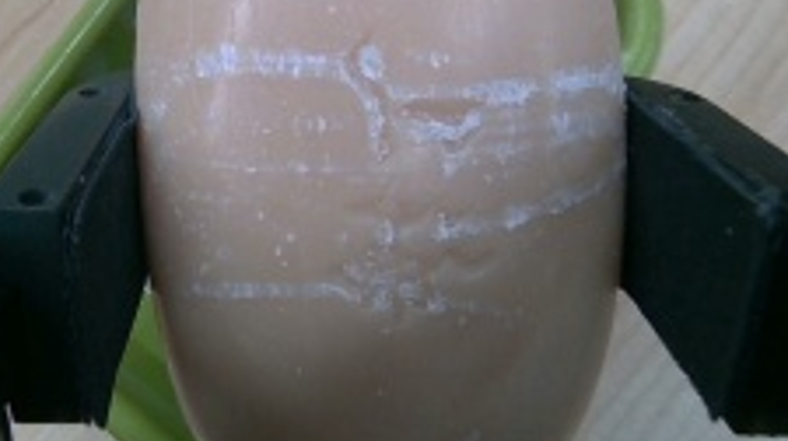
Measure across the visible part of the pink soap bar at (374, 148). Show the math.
Real size ≈ 5.0 cm
Endpoints: (141, 164), (626, 131)
Apparent size = √((626 − 141)² + (164 − 131)²) = 486 px
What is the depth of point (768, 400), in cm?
6.8
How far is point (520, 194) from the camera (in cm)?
7.1
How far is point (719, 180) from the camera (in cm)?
6.9
